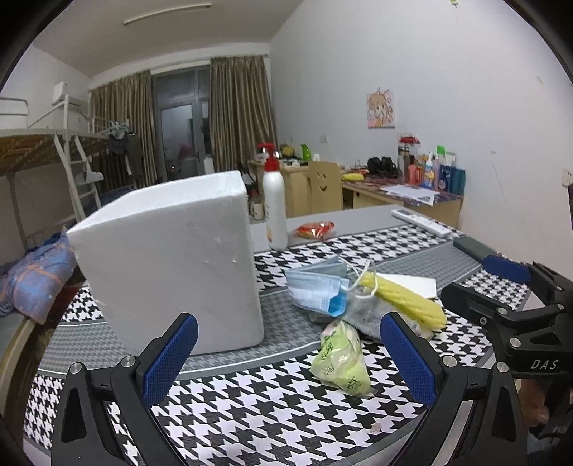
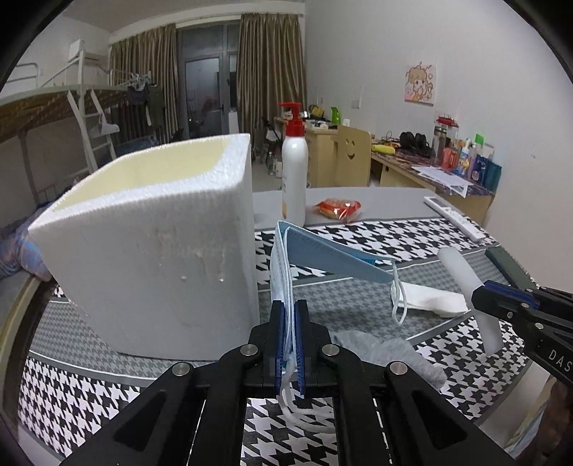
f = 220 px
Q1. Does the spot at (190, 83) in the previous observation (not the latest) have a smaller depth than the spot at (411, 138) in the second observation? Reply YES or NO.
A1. NO

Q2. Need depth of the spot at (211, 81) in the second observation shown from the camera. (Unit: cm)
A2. approximately 262.8 cm

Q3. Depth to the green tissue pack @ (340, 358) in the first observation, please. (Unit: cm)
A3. approximately 16.1 cm

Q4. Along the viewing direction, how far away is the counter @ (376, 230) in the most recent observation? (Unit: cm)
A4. approximately 35.7 cm

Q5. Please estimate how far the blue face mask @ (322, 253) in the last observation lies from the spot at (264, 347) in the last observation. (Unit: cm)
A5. approximately 7.9 cm

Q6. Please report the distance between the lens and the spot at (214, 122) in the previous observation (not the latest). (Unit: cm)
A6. approximately 300.9 cm

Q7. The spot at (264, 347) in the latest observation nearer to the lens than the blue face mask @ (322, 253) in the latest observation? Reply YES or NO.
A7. YES

